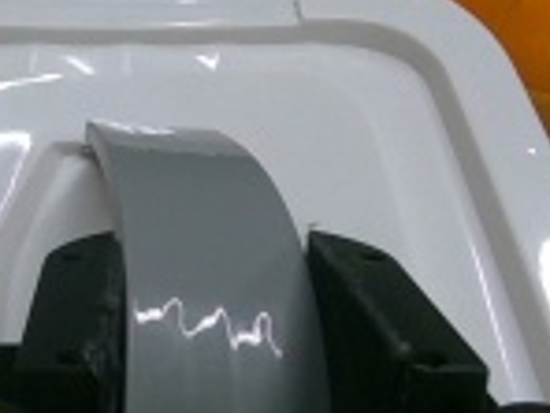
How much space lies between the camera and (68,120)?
0.173m

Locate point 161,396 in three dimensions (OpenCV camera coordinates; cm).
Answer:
(-1.2, 1.9, 8.1)

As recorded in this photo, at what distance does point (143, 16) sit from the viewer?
0.183m

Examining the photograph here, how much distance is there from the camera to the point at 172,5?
186 millimetres

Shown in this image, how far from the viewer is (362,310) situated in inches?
3.34

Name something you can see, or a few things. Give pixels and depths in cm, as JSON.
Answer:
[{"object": "grey handle strap", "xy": [198, 340], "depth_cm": 8.6}]

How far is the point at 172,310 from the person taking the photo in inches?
3.43

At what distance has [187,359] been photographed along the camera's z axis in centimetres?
8.5

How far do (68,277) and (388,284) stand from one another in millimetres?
35

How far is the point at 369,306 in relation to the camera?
8.4 centimetres

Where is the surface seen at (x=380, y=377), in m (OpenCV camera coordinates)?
(0.010, 0.016, 0.079)

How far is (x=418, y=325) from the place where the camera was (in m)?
0.081
